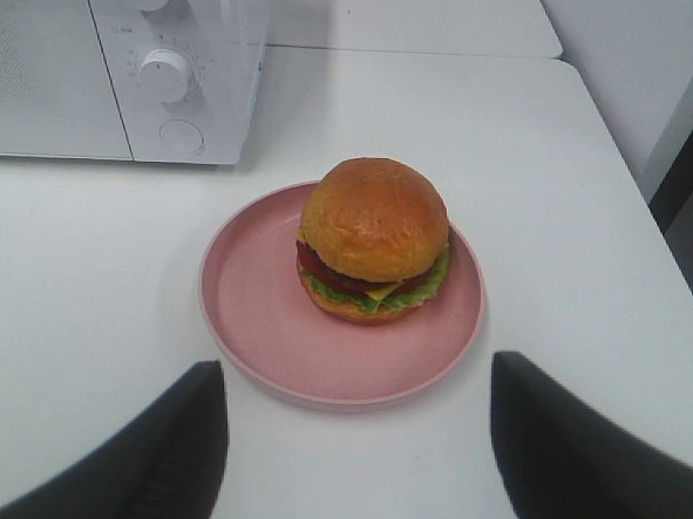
Query: Is the round pink plate at (259,313) less than 20 inches away from where the picture was taken?
Result: yep
Query: I'd like the distance from the camera to the burger at (374,238).
Result: approx. 15.1 inches
Query: Length of the straight line joining point (274,483) and the round pink plate at (259,313)?
Result: approx. 4.8 inches
Query: In this picture, how far from the camera is the white microwave at (176,66)?
Result: approx. 17.1 inches
Query: How far away from the viewer does point (497,432) sit?
Result: approx. 4.6 inches
